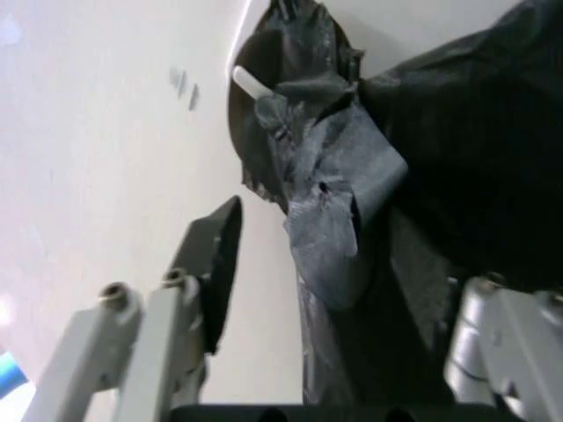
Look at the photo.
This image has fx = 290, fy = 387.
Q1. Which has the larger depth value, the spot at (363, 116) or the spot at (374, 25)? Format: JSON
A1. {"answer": "spot at (374, 25)"}

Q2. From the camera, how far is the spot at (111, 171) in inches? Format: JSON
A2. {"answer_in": 11.2}

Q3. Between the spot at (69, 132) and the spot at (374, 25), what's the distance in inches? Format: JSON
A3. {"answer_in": 12.3}

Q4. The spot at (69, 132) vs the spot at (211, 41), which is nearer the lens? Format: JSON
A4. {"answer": "spot at (211, 41)"}

